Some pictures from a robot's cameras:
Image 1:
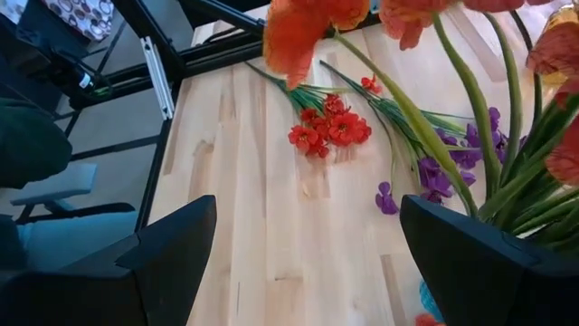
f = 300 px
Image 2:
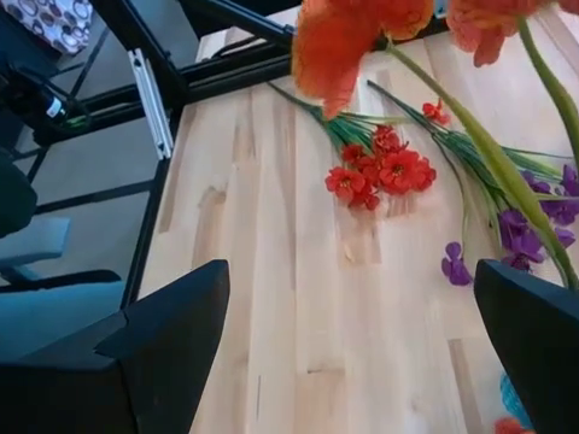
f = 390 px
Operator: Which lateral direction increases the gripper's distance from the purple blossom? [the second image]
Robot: left
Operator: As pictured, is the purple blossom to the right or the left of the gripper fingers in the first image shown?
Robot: right
